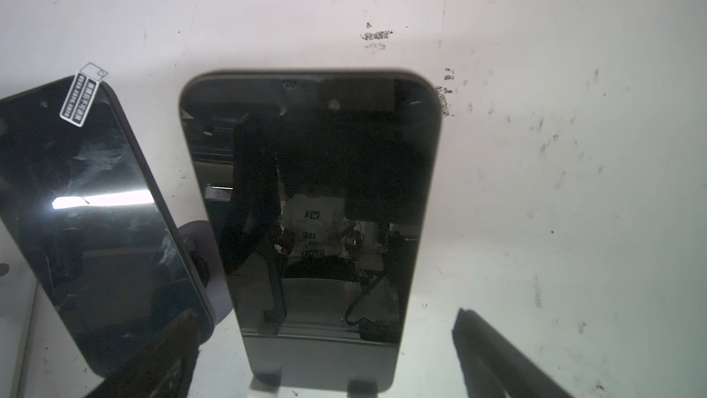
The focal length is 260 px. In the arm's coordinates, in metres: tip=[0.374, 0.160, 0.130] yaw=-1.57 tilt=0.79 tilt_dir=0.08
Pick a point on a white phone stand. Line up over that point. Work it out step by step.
White phone stand: at (264, 392)
Spot straight below the gripper: (329, 316)
Offset right in the image ≈ -0.036 m
Offset up in the image ≈ -0.038 m
Image right, in the arm's axes = (cos(yaw), sin(yaw)) = (cos(-1.57), sin(-1.57)) = (0.001, -1.000)
Image up, in the arm's axes = (-sin(yaw), cos(yaw)) = (1.000, 0.001)
Move = offset right × image right + offset up × image up = -0.036 × (0.001, -1.000) + (-0.038) × (1.000, 0.001) = (-0.038, 0.036) m
Target = tip + move = (0.374, 0.160) + (-0.038, 0.036) = (0.336, 0.196) m
Distance to move = √((-0.038)² + 0.036²) = 0.052 m
Lined up before moving (within 0.02 m)? 0.052 ≥ 0.02, so no
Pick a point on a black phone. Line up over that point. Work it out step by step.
Black phone: at (312, 207)
Spot straight below the gripper: (329, 316)
Offset right in the image ≈ -0.003 m
Offset up in the image ≈ 0.035 m
Image right, in the arm's axes = (cos(yaw), sin(yaw)) = (cos(-1.57), sin(-1.57)) = (0.001, -1.000)
Image up, in the arm's axes = (-sin(yaw), cos(yaw)) = (1.000, 0.001)
Move = offset right × image right + offset up × image up = -0.003 × (0.001, -1.000) + 0.035 × (1.000, 0.001) = (0.035, 0.003) m
Target = tip + move = (0.374, 0.160) + (0.035, 0.003) = (0.409, 0.163) m
Distance to move = √(0.035² + 0.003²) = 0.035 m
Lined up before moving (within 0.02 m)? 0.035 ≥ 0.02, so no
